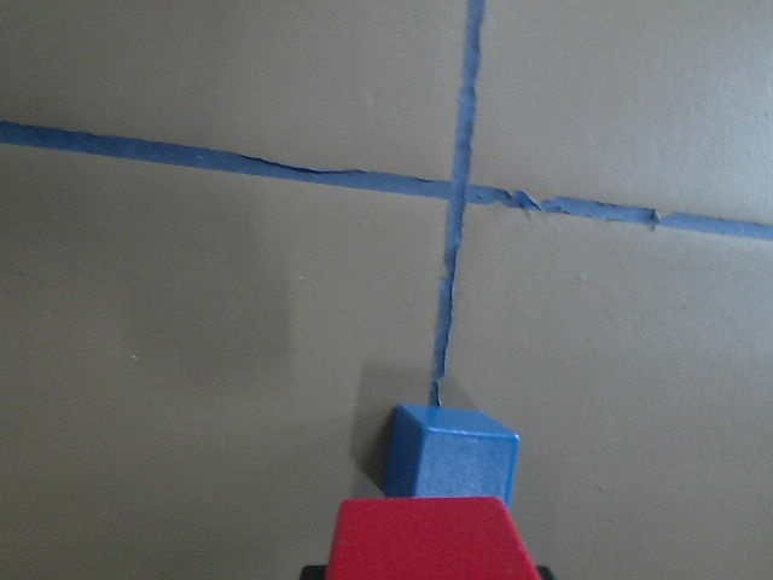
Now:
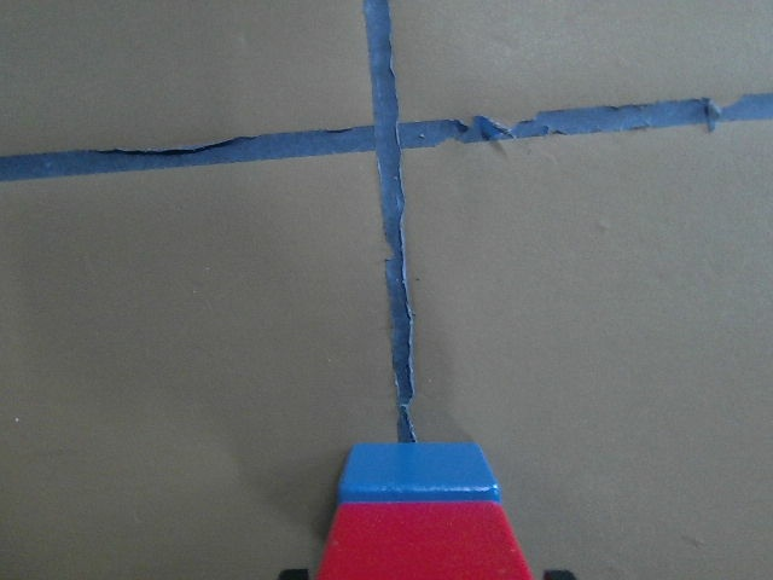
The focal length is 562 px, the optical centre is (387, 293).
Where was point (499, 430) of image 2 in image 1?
[496, 405]
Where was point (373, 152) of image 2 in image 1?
[447, 200]
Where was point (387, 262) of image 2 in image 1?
[442, 279]
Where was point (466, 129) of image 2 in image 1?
[510, 198]
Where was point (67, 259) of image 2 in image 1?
[205, 235]
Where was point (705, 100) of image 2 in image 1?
[653, 210]
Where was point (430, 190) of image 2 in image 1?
[479, 234]
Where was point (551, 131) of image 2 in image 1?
[562, 210]
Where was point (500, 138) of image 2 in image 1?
[530, 208]
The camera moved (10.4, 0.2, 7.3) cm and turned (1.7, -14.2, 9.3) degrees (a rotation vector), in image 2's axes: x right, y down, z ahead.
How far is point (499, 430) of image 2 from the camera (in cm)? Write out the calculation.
In image 1: (496, 405)
Lens distortion: small
Without the rotation = (496, 405) rotated by (-1.7, 14.2, -9.3) degrees = (672, 400)
Disparity in x = 672 - 499 = 173 px
Pixels from centre = 672 - 387 = 285 px
Depth = (focal length · move right - pixels from centre · move ahead) / disparity = (562 · 10.4 - 285 · 7.3) / 173 = (5844.8 - 2080.5) / 173 = 3764.3 / 173 = 21.8 cm
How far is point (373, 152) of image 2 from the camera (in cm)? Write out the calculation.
In image 1: (447, 200)
Lens distortion: small
Without the rotation = (447, 200) rotated by (-1.7, 14.2, -9.3) degrees = (578, 192)
Disparity in x = 578 - 373 = 205 px
Pixels from centre = 578 - 387 = 191 px
Depth = (focal length · move right - pixels from centre · move ahead) / disparity = (562 · 10.4 - 191 · 7.3) / 205 = (5844.8 - 1394.3) / 205 = 4450.5 / 205 = 21.7 cm
